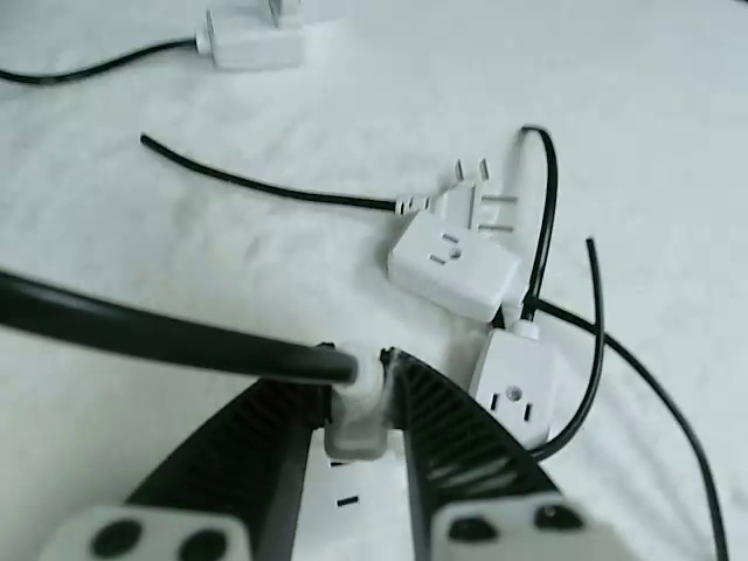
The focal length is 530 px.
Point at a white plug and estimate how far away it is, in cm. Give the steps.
Position in the image: (440, 260)
Endpoints: (399, 240), (506, 292)
Apparent span = √((506 - 399)² + (292 - 240)²) = 119 px
Actual span ≈ 4.8 cm
Distance = focal length · actual span / apparent span = 530 · 4.8 / 119 = 21.4 cm
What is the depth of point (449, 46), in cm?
30.9
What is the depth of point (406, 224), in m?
0.247
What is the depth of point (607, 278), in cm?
24.4
